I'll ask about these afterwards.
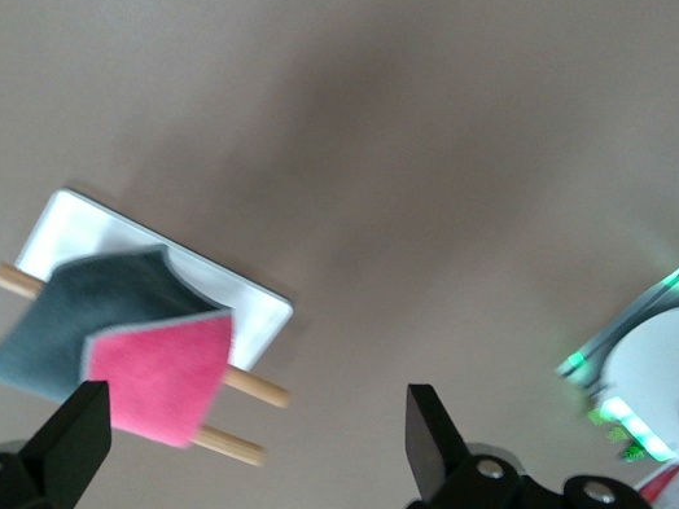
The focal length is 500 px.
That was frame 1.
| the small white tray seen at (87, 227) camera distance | 447 millimeters |
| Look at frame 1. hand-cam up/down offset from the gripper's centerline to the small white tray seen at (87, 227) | up: 16 millimeters |
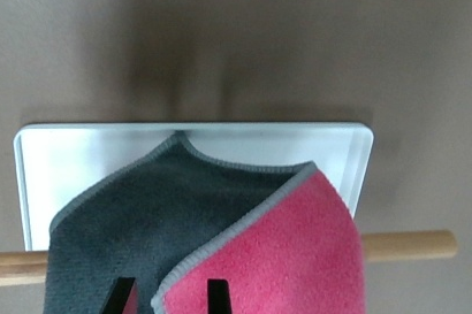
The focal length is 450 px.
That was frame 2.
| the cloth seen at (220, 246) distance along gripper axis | 38 millimeters |
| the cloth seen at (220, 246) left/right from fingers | right: 20 millimeters |
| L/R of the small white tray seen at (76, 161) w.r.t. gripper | left |
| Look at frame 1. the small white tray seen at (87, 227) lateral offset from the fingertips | left: 172 millimeters |
